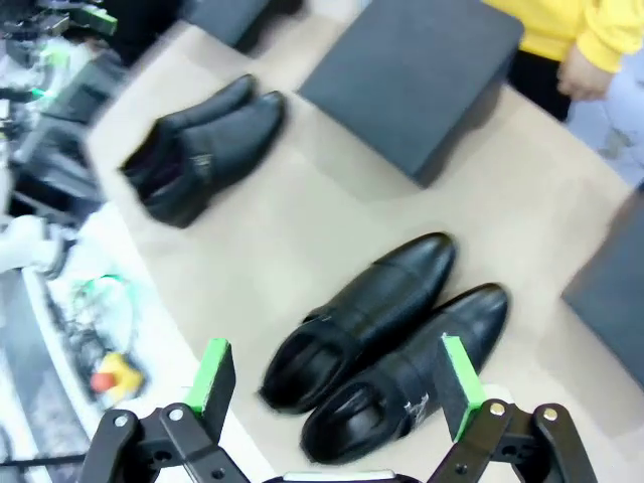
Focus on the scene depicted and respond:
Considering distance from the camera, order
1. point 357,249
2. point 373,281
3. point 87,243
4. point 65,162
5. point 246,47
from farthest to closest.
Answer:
point 65,162 > point 87,243 > point 246,47 > point 357,249 > point 373,281

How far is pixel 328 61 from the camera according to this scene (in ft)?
1.46

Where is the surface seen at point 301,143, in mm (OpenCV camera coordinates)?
(-32, -154, 516)

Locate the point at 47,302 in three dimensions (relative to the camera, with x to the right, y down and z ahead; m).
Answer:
(-0.764, 0.148, 0.799)

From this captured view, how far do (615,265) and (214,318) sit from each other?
491 mm

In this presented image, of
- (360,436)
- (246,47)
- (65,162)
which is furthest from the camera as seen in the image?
(65,162)

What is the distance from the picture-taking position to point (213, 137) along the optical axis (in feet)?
1.58

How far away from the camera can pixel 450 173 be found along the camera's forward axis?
1.416 feet

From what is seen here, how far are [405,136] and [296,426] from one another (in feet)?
1.20

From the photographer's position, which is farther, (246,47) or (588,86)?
(246,47)

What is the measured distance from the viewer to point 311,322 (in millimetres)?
354

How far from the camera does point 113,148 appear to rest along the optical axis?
0.68m

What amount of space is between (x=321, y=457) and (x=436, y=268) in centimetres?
22.2

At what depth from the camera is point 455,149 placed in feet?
1.44

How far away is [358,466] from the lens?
1.210ft

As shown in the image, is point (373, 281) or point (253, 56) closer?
point (373, 281)

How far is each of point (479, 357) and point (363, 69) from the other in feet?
1.19

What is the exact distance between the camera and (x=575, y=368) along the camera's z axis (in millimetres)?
319

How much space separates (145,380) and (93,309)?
9.35 inches

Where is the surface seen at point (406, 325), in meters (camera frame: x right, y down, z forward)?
(0.083, 0.077, 0.355)

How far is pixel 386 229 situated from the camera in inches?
17.32

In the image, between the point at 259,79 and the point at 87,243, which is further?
the point at 87,243

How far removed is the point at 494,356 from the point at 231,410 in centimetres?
33.5
